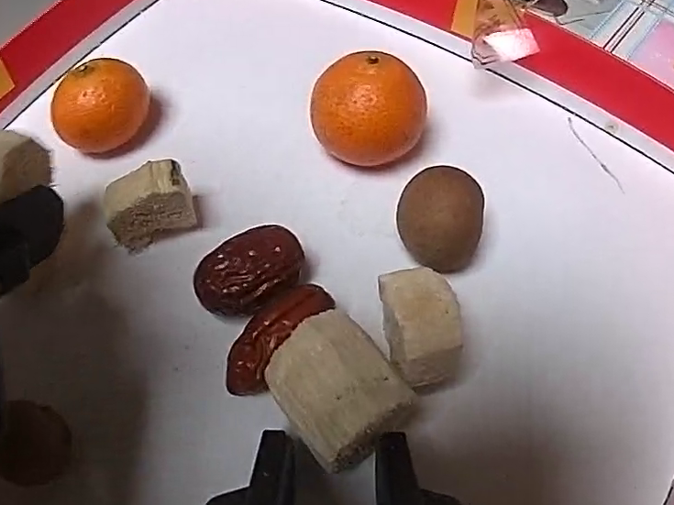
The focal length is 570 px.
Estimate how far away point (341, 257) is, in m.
0.153
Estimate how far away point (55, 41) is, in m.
0.183
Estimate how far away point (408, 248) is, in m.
0.146
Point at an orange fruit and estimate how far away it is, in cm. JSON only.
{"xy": [367, 102], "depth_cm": 14.4}
